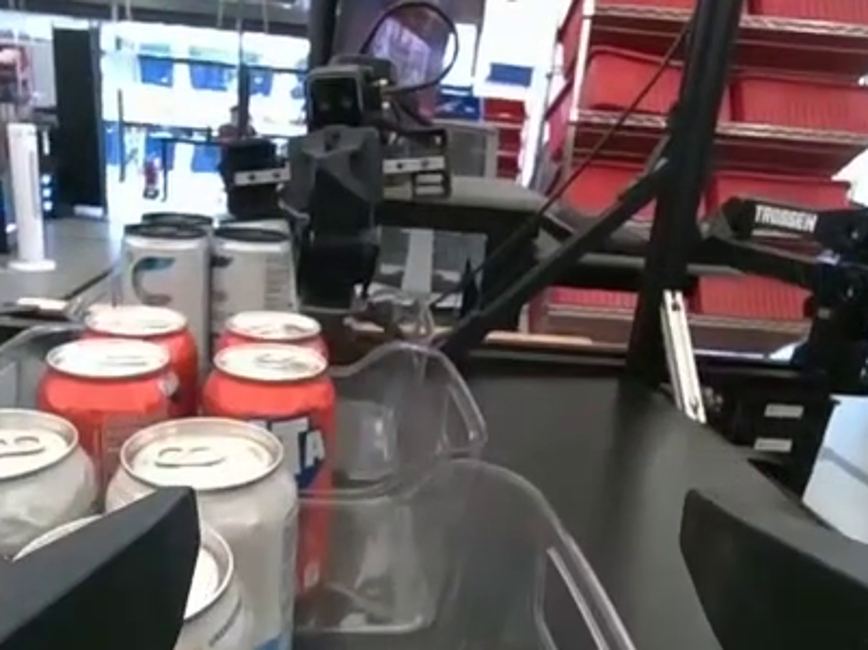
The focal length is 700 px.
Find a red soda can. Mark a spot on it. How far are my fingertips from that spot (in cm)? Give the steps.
Where the fingertips would meet: at (455, 518), depth ~ 11.0 cm
Red soda can: at (277, 327), depth ~ 37.5 cm
Ahead = object depth - fingertip depth = 37.5 - 11.0 = 26.5 cm
Right of the fingertips ~ -7.0 cm
Down from the fingertips ~ -5.6 cm
Total distance = sqrt(ahead**2 + right**2 + down**2) = sqrt(26.5**2 + (-7.0)**2 + (-5.6)**2) = 28.0 cm
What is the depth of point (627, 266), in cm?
87.9
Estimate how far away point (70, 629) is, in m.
0.071
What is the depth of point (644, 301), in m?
0.794
